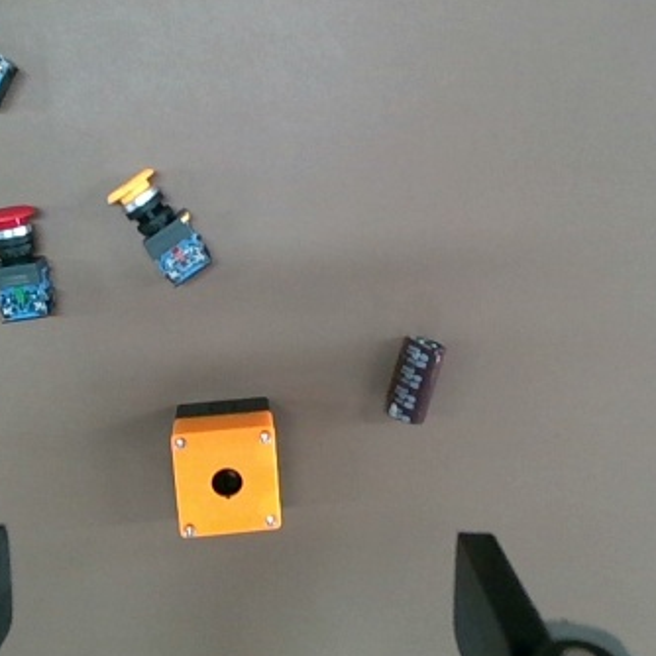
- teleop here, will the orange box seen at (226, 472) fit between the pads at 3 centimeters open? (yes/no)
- No.
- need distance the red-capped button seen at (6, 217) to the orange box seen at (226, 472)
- 23.6 centimeters.
